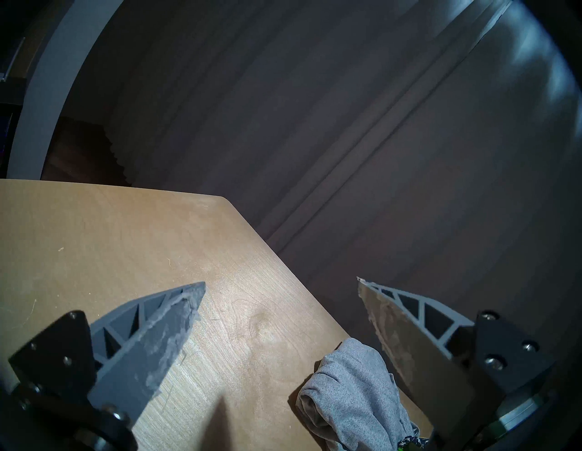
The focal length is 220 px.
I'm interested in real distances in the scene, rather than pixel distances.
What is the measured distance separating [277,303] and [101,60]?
6.199 feet

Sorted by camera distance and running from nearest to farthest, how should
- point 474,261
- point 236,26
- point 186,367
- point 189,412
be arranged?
point 189,412 → point 186,367 → point 474,261 → point 236,26

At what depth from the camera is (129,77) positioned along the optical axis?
1.35 metres

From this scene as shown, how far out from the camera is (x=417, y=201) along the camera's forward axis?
83.4 cm

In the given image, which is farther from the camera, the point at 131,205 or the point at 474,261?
the point at 474,261

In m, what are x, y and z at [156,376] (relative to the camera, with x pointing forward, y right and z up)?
(0.067, -0.045, -0.053)

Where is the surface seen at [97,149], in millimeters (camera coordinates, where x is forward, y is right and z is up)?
(1367, -1352, 537)

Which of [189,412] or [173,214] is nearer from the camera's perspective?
[189,412]

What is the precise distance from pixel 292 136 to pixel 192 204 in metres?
0.72

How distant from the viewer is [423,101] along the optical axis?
0.80 metres

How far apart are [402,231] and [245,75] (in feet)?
3.40

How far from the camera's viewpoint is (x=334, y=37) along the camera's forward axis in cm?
88.4

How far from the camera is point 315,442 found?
0.19m

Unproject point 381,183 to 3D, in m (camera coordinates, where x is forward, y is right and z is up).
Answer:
(0.873, 0.380, 0.165)

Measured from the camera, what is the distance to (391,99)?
2.738 feet

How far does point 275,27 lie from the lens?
97.1 cm

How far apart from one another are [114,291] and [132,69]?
1.90m

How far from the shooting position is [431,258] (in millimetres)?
824

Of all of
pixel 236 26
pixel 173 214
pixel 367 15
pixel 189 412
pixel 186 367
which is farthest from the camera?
pixel 236 26

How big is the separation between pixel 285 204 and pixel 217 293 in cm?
76.1

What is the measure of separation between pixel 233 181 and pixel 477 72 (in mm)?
1203

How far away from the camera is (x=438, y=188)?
0.81m

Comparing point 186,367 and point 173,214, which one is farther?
point 173,214
